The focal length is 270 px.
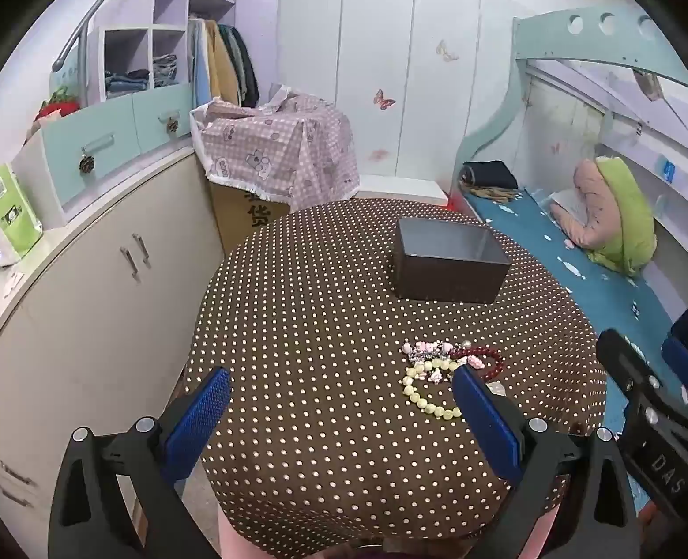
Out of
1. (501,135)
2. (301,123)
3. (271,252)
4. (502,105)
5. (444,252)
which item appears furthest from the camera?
(501,135)

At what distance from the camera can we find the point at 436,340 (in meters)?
0.290

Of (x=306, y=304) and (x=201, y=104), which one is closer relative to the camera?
(x=306, y=304)

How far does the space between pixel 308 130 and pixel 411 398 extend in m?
0.908

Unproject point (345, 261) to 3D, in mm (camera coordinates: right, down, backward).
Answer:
(3, -27, -399)

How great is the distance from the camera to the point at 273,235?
0.453 m

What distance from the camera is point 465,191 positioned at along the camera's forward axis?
142.5 cm

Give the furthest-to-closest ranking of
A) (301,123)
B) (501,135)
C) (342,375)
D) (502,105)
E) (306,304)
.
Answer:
(501,135), (502,105), (301,123), (306,304), (342,375)

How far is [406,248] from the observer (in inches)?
12.07

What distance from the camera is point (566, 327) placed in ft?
0.971

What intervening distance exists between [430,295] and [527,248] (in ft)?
3.175

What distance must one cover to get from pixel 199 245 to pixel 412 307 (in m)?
0.976

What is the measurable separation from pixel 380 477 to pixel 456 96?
1.766m

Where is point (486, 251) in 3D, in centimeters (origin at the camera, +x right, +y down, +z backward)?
(18.0, -3.6, -31.0)

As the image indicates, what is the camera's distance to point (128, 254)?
1.956ft

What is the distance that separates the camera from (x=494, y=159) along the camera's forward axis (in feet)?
4.747

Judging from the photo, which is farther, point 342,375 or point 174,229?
point 174,229

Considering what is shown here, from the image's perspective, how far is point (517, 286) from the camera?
0.364m

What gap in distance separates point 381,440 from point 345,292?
0.191 meters

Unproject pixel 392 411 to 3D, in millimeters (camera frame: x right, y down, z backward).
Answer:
(44, 120, -226)

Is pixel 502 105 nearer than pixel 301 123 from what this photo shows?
No

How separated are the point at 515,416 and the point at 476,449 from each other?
0.175m

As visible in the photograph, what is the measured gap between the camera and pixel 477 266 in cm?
29.7
